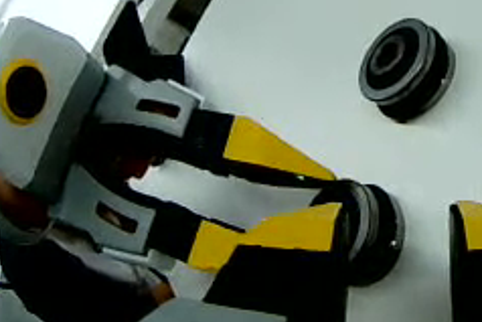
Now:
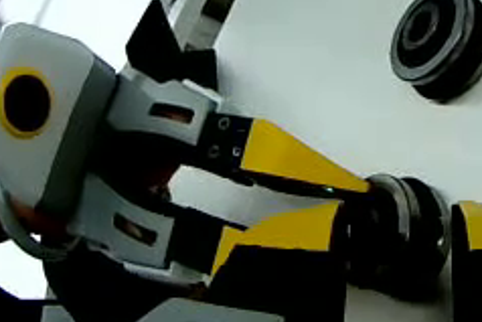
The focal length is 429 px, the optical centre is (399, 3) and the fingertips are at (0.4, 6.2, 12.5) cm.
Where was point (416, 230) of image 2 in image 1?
[376, 231]
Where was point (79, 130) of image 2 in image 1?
[68, 120]
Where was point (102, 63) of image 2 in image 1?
[92, 60]
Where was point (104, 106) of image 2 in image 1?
[92, 99]
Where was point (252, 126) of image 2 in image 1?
[233, 122]
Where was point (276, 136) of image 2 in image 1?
[256, 132]
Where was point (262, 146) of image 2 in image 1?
[242, 141]
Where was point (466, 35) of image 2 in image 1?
[427, 65]
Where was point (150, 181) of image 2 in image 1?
[131, 172]
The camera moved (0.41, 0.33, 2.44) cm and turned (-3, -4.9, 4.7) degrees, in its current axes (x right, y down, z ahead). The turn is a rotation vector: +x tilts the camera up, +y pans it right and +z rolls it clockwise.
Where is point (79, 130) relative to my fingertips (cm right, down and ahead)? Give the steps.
In image 1: (68, 120)
Lens distortion: large, but it has little effect on this depth
With the camera's turn undone = (68, 120) rotated by (3, 4.9, -4.7) degrees = (136, 114)
Disparity in x = 136 - 79 = 57 px
Pixels from centre = 136 - 399 = -263 px
Depth = (focal length × move right - pixels from centre × move ahead) / disparity = (429 × 0.41 - (-263) × 2.44) / 57 = (175.89 - (-641.72)) / 57 = 817.61 / 57 = 14.3 cm
Right of the camera ≈ -14.0 cm
Down from the camera ≈ 5.6 cm
From the fingertips = (right, down, depth) - fingertips = (-14.0, 5.6, 14.3) - (0.4, 6.2, 12.5) = (-14.4, -0.6, 1.8) cm
Would closing now pinch that exact spot? no
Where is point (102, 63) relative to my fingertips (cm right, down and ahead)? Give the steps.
In image 1: (92, 60)
Lens distortion: large, but it has little effect on this depth
With the camera's turn undone = (92, 60) rotated by (3, 4.9, -4.7) degrees = (151, 57)
Disparity in x = 151 - 102 = 49 px
Pixels from centre = 151 - 399 = -248 px
Depth = (focal length × move right - pixels from centre × move ahead) / disparity = (429 × 0.41 - (-248) × 2.44) / 49 = (175.89 - (-605.12)) / 49 = 781.01 / 49 = 15.9 cm
Right of the camera ≈ -13.5 cm
Down from the camera ≈ 2.8 cm
From the fingertips = (right, down, depth) - fingertips = (-13.5, 2.8, 15.9) - (0.4, 6.2, 12.5) = (-13.9, -3.4, 3.4) cm
Would closing now pinch that exact spot? no
